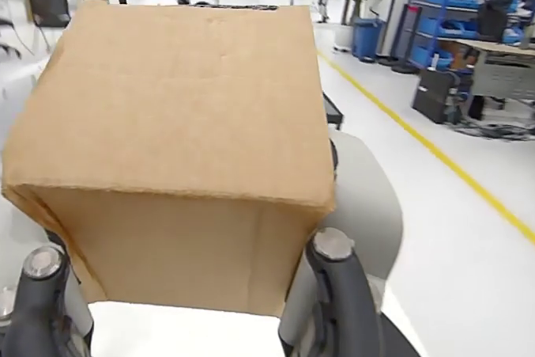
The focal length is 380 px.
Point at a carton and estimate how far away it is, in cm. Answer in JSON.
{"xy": [171, 129], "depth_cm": 9.3}
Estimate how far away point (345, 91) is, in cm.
423.2
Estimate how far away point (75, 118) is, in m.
0.096
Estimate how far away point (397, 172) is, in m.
2.663
